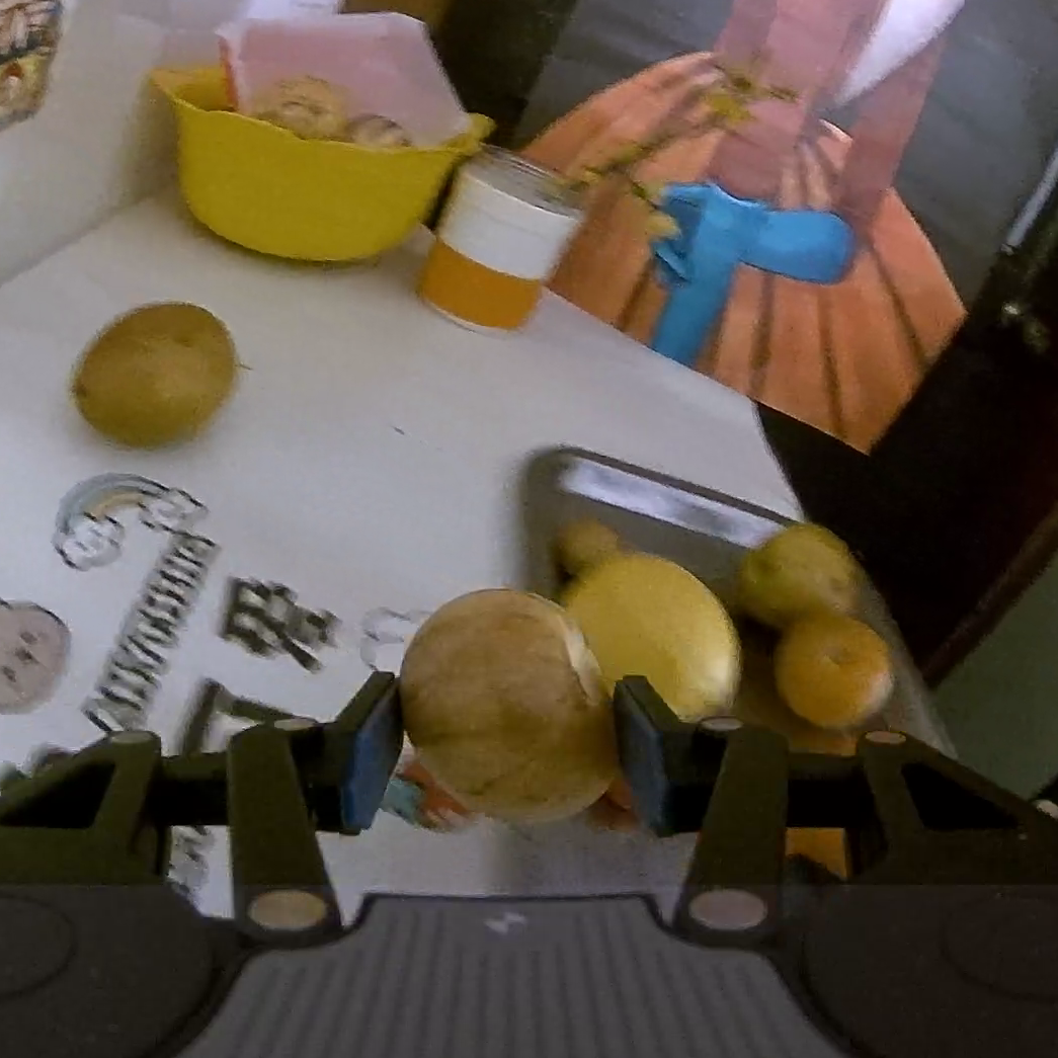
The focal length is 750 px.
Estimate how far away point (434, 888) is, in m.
0.182
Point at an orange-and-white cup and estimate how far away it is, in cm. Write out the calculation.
Pixel: (501, 244)
Opposite edges: (442, 214), (552, 272)
Apparent size = √((552 − 442)² + (272 − 214)²) = 124 px
True size ≈ 8.0 cm
Depth = focal length × true size / apparent size = 750 × 8.0 / 124 = 48.4 cm
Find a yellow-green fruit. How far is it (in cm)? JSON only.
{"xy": [799, 573], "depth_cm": 30.8}
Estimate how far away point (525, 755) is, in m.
0.131
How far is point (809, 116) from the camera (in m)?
0.697
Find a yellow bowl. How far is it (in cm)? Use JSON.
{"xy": [299, 183], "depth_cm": 38.0}
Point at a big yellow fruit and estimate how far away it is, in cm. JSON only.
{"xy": [652, 634], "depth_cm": 23.6}
